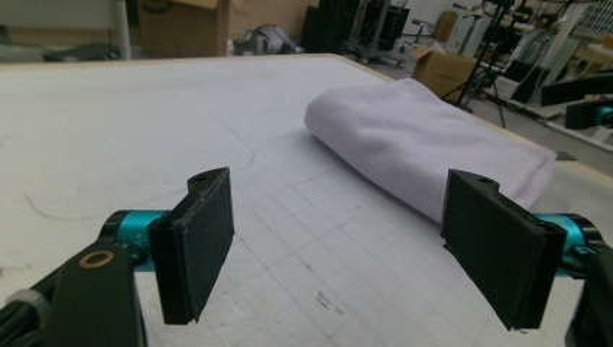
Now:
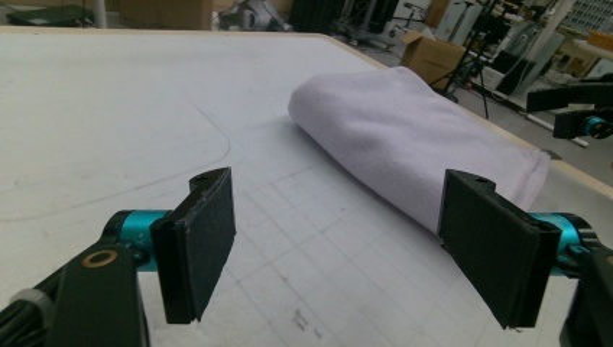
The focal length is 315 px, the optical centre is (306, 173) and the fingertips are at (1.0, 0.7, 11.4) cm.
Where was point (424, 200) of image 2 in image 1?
[432, 195]
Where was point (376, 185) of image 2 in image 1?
[388, 185]
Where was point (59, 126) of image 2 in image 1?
[108, 142]
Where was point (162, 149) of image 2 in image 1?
[195, 160]
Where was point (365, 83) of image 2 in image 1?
[374, 94]
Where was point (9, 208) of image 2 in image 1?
[77, 209]
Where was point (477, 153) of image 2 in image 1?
[483, 153]
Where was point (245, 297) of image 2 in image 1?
[273, 280]
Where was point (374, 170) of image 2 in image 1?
[385, 171]
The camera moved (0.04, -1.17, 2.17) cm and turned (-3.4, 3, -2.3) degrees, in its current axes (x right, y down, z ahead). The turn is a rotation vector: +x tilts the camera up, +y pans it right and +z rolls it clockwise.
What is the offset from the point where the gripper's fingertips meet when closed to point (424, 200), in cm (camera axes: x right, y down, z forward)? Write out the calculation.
In image 1: (432, 195)
Lens distortion: small
With the camera's turn undone = (432, 195) rotated by (3.4, -3, 2.3) degrees = (412, 181)
Parallax in y = 181 − 200 = -19 px
Pixels from centre = 181 − 173 = 8 px
Depth = (focal length × move down − pixels from centre × move ahead) / parallax = (315 × (-1.17) − 8 × 2.17) / (-19) = (-368.55 − 17.36) / (-19) = -385.91 / (-19) = 20.3 cm
Right of the camera = (x − centre x) × depth / focal length = (424 − 306) × 20.3 / 315 = 7.6 cm
Down from the camera = (y − centre y) × depth / focal length = (200 − 173) × 20.3 / 315 = 1.7 cm
Offset = (right, down, depth) − fingertips = (7.6, 1.7, 20.3) − (1.0, 0.7, 11.4) = (6.6, 1.0, 8.9) cm
Between the fingers? no
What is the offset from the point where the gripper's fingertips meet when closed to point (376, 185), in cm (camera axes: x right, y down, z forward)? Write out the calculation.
In image 1: (388, 185)
Lens distortion: small
With the camera's turn undone = (388, 185) rotated by (3.4, -3, 2.3) degrees = (370, 169)
Parallax in y = 169 − 185 = -16 px
Pixels from centre = 169 − 173 = -4 px
Depth = (focal length × move down − pixels from centre × move ahead) / parallax = (315 × (-1.17) − (-4) × 2.17) / (-16) = (-368.55 − (-8.68)) / (-16) = -359.87 / (-16) = 22.5 cm
Right of the camera = (x − centre x) × depth / focal length = (376 − 306) × 22.5 / 315 = 5.0 cm
Down from the camera = (y − centre y) × depth / focal length = (185 − 173) × 22.5 / 315 = 0.9 cm
Offset = (right, down, depth) − fingertips = (5.0, 0.9, 22.5) − (1.0, 0.7, 11.4) = (4.0, 0.2, 11.1) cm
Between the fingers? no
